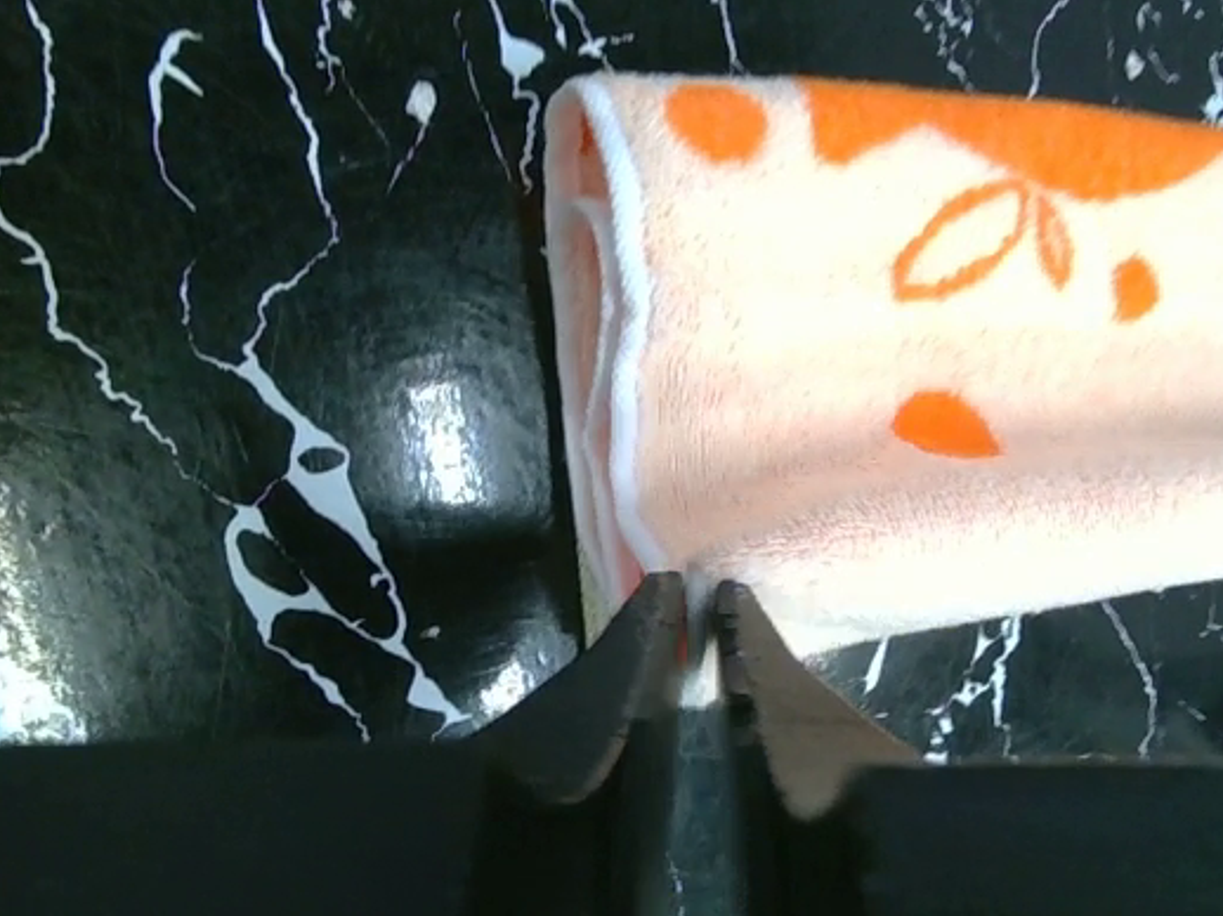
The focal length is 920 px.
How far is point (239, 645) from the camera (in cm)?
15.7
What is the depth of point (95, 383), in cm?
14.4
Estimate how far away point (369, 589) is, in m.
0.166
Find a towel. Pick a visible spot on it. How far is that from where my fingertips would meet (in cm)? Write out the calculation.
Where the fingertips would meet: pixel (697, 609), depth ≈ 14.9 cm
Towel: pixel (919, 362), depth ≈ 19.1 cm
Forward = object depth − fingertip depth = 19.1 − 14.9 = 4.2 cm
Right of the fingertips ≈ 4.6 cm
Down from the fingertips ≈ -4.6 cm
Straight-line distance = √(forward² + right² + down²) = √(4.2² + 4.6² + (-4.6)²) = 7.7 cm
